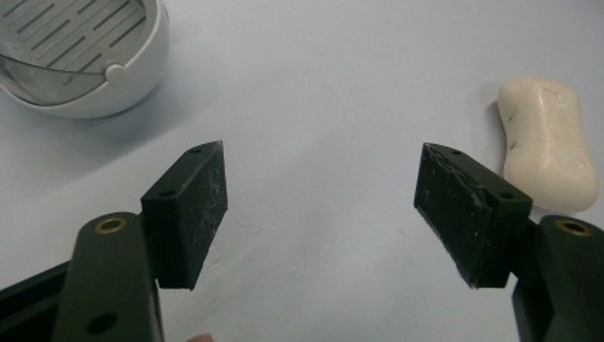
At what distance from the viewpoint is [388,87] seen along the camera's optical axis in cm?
22.3

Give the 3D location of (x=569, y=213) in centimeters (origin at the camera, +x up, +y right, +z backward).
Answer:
(-2.4, 15.6, -17.9)

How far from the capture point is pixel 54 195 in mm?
162

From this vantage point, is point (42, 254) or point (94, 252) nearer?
point (94, 252)

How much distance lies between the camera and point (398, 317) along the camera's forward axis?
0.512ft

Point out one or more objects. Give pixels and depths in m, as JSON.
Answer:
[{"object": "slatted grey insert", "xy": [87, 53], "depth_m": 0.167}]

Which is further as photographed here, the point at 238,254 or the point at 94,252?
the point at 238,254

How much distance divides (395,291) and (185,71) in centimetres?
18.7

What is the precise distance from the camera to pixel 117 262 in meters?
0.060

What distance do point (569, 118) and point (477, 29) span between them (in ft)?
0.385

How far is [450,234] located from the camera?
0.090 meters

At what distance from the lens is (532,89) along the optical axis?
19.9cm

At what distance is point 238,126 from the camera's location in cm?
19.3

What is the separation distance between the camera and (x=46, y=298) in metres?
0.063

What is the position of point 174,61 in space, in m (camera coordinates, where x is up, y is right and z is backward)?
(0.074, -0.087, -0.209)

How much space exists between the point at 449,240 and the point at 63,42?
0.214 m

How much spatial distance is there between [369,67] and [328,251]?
0.459 feet

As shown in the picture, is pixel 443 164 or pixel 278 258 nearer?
pixel 443 164
